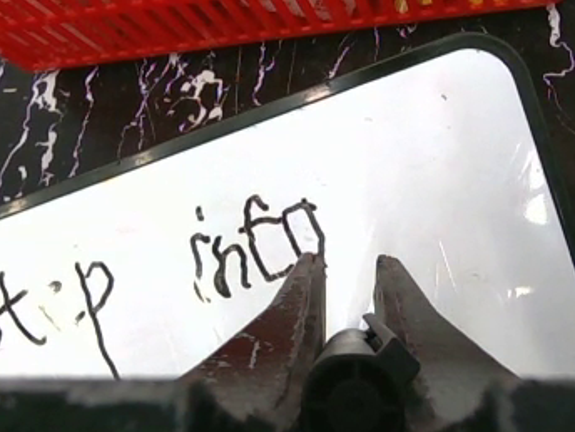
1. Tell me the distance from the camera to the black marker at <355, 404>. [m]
Measured from the camera, the black marker at <355, 404> is 0.088 m away.
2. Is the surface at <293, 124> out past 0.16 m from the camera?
yes
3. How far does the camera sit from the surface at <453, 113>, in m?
Relative to the camera, the surface at <453, 113> sits at a depth of 0.211 m.
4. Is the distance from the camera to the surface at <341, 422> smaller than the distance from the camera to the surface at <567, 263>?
yes
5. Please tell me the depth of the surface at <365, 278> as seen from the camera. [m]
Along the camera's viewing axis, the surface at <365, 278> is 0.231 m out.
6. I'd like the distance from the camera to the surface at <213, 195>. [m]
As far as I can tell, the surface at <213, 195> is 0.237 m from the camera.
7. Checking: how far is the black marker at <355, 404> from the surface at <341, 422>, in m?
As the crow flies, the black marker at <355, 404> to the surface at <341, 422> is 0.003 m.
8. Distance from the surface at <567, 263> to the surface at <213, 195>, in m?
The actual distance between the surface at <213, 195> and the surface at <567, 263> is close to 0.126 m.
